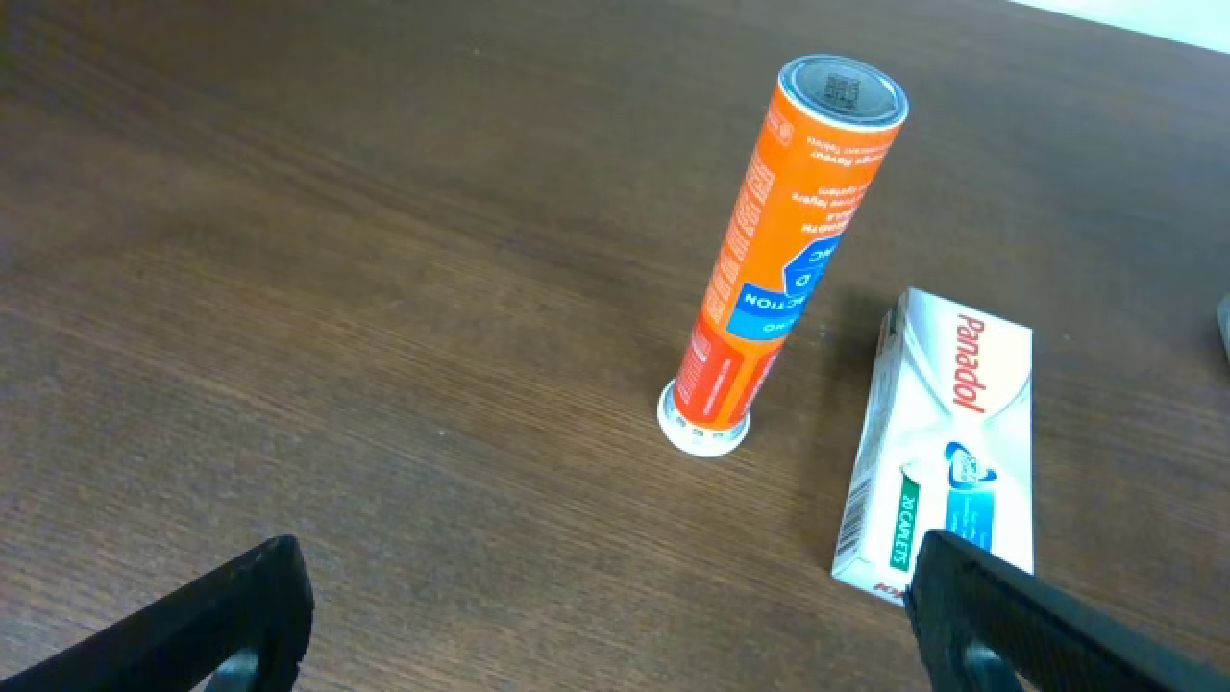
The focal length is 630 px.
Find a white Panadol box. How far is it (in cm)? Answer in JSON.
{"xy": [942, 468], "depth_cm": 20.6}
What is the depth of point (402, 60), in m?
0.361
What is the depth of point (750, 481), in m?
0.227
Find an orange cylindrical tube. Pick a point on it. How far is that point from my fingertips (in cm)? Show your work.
Where the fingertips would meet: pixel (610, 568), depth: about 9.5 cm
Orange cylindrical tube: pixel (838, 106), depth: about 12.8 cm
Ahead = object depth - fingertip depth = 12.8 - 9.5 = 3.3 cm
Right of the fingertips: about 4.7 cm
Down from the fingertips: about -8.4 cm
Distance = sqrt(ahead^2 + right^2 + down^2) = sqrt(3.3^2 + 4.7^2 + (-8.4)^2) = 10.2 cm
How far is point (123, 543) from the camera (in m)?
0.193
